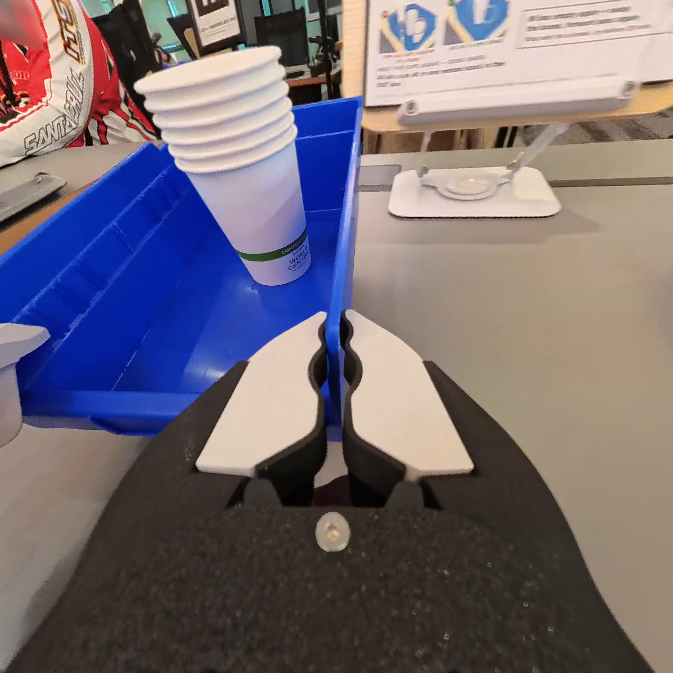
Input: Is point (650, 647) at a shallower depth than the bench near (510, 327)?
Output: yes
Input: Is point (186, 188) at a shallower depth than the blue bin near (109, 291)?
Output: no
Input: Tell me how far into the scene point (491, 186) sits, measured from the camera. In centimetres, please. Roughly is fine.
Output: Estimated at 42 cm.
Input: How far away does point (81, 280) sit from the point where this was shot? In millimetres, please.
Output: 209 mm.
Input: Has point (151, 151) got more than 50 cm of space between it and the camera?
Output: no
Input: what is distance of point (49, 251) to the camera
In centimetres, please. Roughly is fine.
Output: That's 19 cm.
